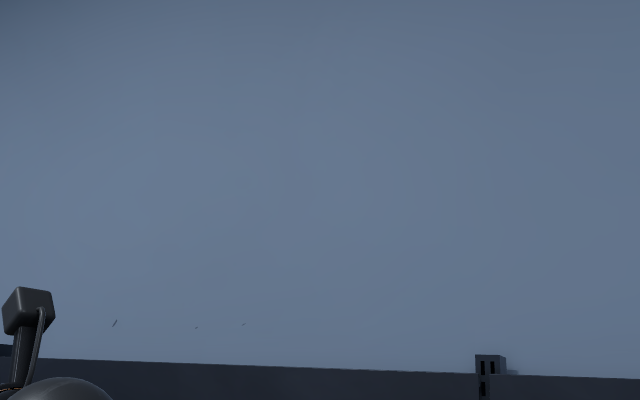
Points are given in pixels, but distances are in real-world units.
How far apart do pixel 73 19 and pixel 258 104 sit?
0.602 meters

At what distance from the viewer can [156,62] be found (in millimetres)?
1261

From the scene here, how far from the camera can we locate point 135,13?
133.1 cm

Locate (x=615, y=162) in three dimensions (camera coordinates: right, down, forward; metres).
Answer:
(0.410, -0.052, 0.836)

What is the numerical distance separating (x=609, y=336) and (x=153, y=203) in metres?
0.807

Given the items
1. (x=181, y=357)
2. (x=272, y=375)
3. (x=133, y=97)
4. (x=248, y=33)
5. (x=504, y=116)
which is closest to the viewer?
(x=272, y=375)

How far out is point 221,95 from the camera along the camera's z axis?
1163mm

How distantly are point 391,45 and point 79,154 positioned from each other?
69.7 centimetres

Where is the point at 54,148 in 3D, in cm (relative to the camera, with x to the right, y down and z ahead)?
(-57.9, -11.2, 131.4)

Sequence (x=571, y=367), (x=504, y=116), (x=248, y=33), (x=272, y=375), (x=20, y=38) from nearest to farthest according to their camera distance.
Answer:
(x=571, y=367) < (x=272, y=375) < (x=504, y=116) < (x=248, y=33) < (x=20, y=38)

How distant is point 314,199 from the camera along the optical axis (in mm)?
1014

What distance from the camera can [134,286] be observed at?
3.663 ft

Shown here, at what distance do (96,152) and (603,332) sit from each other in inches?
39.27

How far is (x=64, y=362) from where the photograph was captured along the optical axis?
1.023 metres

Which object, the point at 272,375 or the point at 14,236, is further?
the point at 14,236

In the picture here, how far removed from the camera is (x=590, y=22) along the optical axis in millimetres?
907

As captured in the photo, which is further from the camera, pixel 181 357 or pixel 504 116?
pixel 181 357

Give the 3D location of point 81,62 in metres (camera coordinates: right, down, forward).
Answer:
(-0.538, -0.310, 1.359)

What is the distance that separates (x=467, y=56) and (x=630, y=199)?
0.334 m

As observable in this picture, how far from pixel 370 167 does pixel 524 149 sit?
0.790ft

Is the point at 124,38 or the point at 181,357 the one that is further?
the point at 124,38

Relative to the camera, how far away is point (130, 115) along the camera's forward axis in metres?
1.248

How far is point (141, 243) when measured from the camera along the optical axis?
113.9 cm
